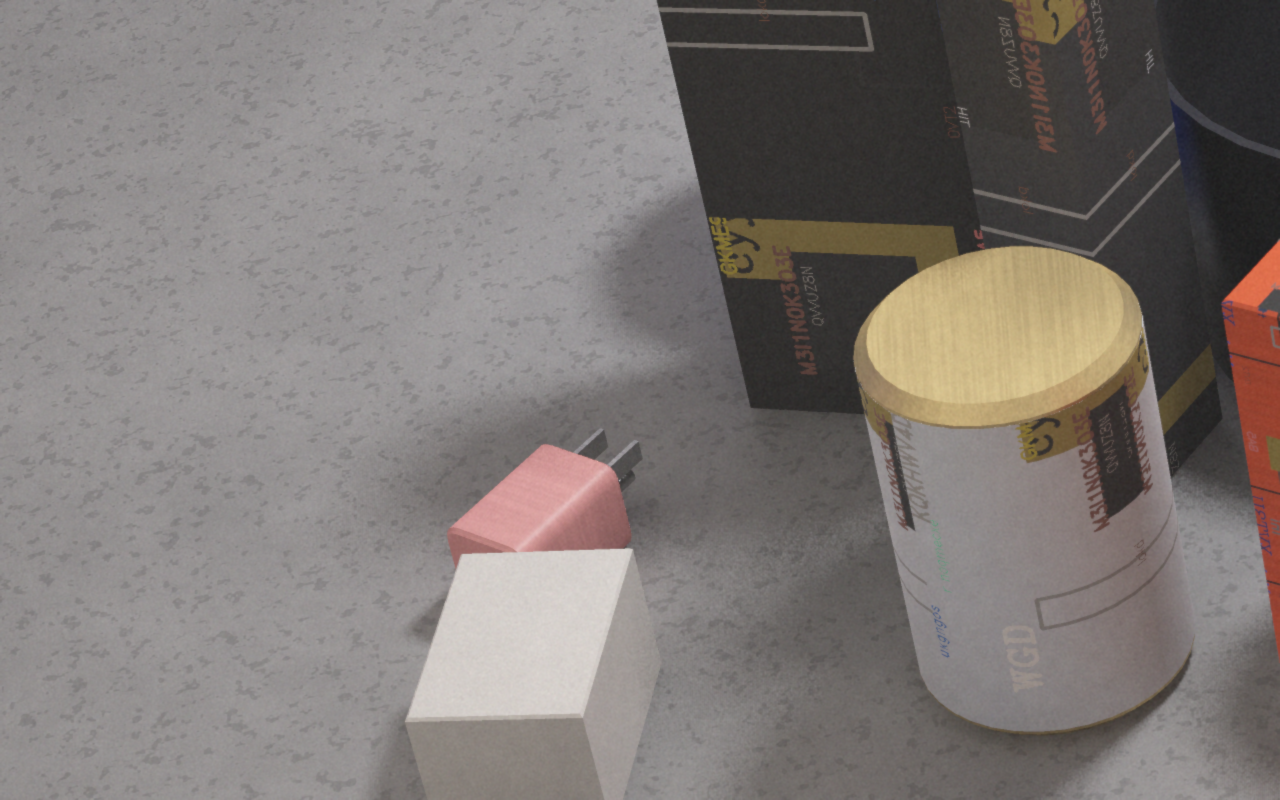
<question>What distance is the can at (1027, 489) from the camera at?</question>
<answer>The camera is 1.33 m from the can at (1027, 489).</answer>
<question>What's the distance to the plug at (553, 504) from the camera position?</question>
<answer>1.46 m, roughly.</answer>
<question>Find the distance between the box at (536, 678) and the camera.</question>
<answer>The camera is 1.38 m from the box at (536, 678).</answer>
